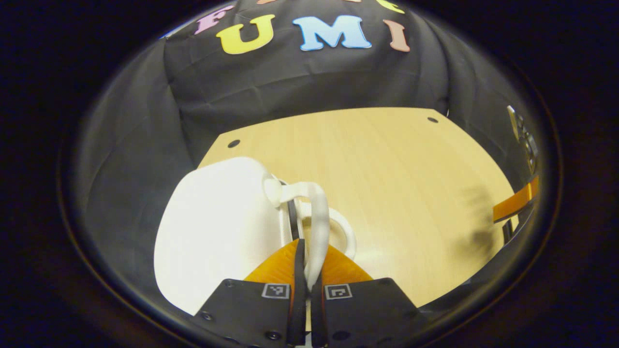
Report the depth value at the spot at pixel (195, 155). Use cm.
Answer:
106.6 cm
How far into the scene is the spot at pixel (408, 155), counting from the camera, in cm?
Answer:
38.1 cm
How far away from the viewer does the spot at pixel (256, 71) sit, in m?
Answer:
0.661 m
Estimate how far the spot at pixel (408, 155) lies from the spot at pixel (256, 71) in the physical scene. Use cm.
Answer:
91.0 cm
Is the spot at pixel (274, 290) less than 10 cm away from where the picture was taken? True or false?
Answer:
true
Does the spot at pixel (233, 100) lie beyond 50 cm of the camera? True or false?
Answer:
true
